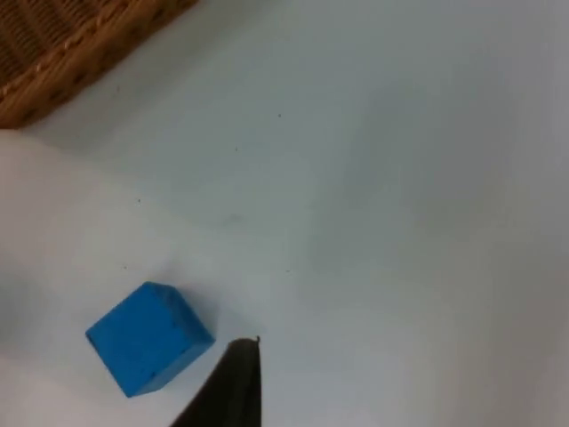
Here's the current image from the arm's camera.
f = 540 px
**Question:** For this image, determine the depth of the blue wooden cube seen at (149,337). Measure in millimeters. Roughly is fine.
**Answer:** Depth: 324 mm.

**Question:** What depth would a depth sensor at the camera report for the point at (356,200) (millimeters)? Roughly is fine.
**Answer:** Roughly 370 mm.

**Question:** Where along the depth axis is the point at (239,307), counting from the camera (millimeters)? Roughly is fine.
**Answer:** Looks like 369 mm.

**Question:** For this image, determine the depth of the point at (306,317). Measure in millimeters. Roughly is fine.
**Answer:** The camera is 360 mm from the point at (306,317).

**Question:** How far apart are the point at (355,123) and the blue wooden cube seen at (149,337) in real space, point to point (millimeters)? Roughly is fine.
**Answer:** Just about 199 mm.

